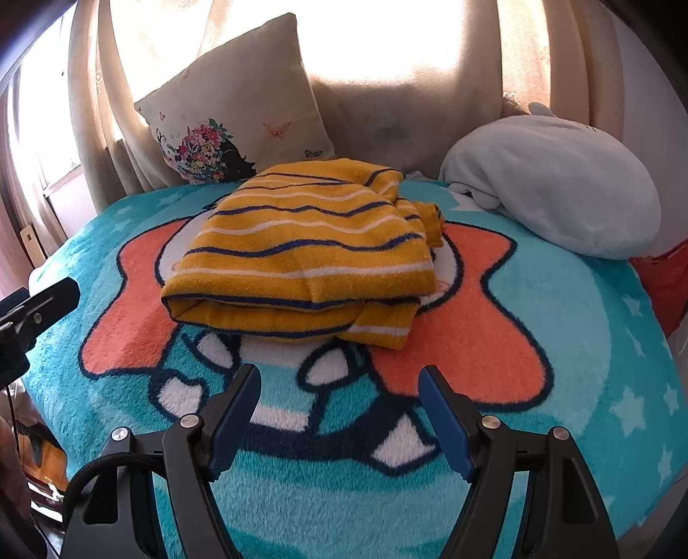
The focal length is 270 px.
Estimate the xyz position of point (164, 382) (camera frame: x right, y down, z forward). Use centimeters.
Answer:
(-13.2, 6.8, 15.8)

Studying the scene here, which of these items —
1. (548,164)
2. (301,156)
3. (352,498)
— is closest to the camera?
(352,498)

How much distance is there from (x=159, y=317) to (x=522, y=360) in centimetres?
31.4

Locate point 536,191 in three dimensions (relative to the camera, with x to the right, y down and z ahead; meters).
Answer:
(0.249, -0.128, 0.246)

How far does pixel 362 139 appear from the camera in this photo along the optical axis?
415mm

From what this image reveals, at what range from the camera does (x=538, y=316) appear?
192mm

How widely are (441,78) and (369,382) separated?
44.8 cm

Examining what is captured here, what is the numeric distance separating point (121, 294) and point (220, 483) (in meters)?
0.241

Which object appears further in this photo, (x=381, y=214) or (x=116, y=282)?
(x=116, y=282)

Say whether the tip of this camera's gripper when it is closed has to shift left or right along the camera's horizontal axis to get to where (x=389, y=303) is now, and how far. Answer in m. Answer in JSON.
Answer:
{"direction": "right", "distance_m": 0.030}

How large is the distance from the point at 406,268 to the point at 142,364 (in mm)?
214

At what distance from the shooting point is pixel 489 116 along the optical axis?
32.4cm

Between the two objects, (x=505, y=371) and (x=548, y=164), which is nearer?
(x=505, y=371)

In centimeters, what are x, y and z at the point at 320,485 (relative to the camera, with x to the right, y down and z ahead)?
(-1.1, 10.6, 11.6)

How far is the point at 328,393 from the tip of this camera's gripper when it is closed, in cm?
4.0

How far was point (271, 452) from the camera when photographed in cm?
12.9

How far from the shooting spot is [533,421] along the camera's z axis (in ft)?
0.427

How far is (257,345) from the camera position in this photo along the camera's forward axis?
0.184m

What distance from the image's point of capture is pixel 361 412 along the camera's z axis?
0.487ft

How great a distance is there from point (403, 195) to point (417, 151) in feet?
0.459

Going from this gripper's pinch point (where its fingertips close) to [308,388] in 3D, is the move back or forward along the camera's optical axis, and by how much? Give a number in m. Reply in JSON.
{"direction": "forward", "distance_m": 0.031}

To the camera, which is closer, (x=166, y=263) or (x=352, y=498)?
(x=352, y=498)

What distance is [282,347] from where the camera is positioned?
0.599ft

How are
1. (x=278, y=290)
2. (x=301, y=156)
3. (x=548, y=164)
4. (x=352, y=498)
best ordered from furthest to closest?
(x=301, y=156) → (x=548, y=164) → (x=278, y=290) → (x=352, y=498)

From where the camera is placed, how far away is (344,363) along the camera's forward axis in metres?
0.174

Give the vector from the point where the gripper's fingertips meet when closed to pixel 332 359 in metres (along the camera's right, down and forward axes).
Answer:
(-0.006, 0.009, 0.046)

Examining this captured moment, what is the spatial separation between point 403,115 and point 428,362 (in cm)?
40.4
